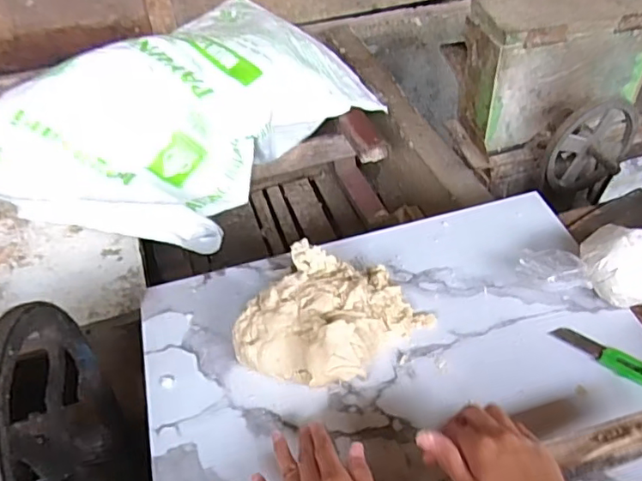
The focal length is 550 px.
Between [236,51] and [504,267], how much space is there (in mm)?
674

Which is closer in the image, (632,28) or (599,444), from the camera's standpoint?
(599,444)

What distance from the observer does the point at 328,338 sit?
49.2 cm

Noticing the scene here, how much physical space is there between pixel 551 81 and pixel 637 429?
0.731m

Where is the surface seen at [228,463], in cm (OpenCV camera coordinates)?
(-7.7, 19.6, 49.3)

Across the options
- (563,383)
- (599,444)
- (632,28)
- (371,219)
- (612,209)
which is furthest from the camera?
(371,219)

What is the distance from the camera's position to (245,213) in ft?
4.195

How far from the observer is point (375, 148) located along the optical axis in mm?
1029

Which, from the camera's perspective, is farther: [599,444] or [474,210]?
[474,210]

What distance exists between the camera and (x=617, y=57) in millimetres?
966

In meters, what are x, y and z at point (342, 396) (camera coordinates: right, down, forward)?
(0.023, 0.150, 0.522)

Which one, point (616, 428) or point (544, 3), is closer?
point (616, 428)

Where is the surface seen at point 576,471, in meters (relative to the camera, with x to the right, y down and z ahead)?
(0.195, 0.177, 0.384)

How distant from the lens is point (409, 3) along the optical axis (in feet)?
5.494

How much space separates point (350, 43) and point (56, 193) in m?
0.820

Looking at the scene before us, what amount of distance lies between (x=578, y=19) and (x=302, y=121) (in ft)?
1.739

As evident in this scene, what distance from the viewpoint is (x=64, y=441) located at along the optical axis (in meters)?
0.502

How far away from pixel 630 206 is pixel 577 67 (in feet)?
1.329

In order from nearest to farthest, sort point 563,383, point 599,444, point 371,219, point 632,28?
point 599,444, point 563,383, point 632,28, point 371,219

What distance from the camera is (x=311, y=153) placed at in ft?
3.977

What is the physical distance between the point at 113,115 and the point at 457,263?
0.669 meters

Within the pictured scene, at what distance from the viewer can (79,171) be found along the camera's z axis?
1.006 metres

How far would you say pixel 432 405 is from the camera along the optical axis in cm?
50.0
